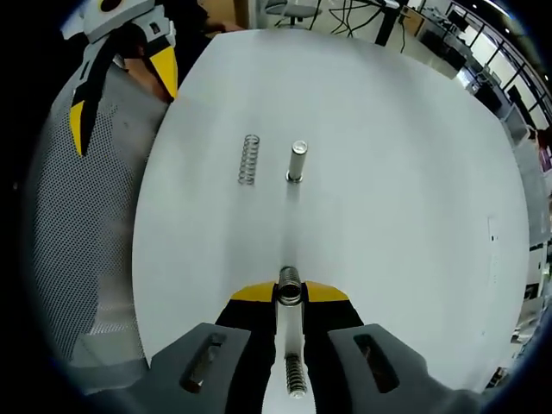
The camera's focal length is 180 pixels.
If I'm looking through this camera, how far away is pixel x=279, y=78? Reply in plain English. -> Approximately 22.5 cm.
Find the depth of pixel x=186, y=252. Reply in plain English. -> It's 16.0 cm away.
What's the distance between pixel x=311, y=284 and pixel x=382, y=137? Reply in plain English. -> The distance is about 19.8 cm.
